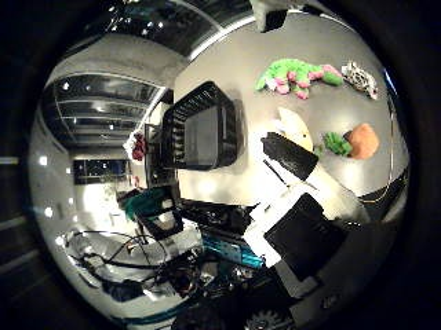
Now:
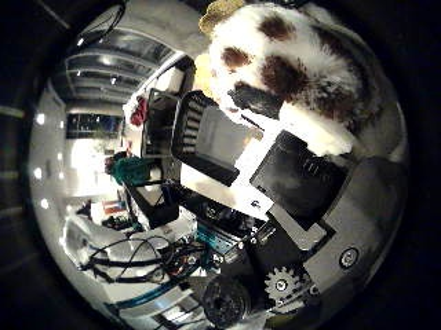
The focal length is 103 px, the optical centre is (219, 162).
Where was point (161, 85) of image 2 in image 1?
[154, 121]
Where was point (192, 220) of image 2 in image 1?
[195, 230]
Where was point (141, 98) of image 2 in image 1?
[138, 135]
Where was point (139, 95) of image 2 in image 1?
[136, 132]
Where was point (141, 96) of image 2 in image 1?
[138, 133]
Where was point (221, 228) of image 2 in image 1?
[223, 230]
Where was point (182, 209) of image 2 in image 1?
[185, 221]
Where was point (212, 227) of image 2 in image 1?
[215, 231]
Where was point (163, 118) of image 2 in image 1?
[163, 151]
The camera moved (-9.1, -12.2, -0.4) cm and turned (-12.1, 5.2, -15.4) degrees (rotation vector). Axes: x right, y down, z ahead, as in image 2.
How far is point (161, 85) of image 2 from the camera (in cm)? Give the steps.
In image 1: (154, 121)
Lens distortion: too large to triangulate
Depth by eye ≈ 149.7 cm
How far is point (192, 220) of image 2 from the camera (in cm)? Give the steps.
In image 1: (195, 230)
Lens distortion: too large to triangulate
Depth by eye ≈ 49.5 cm
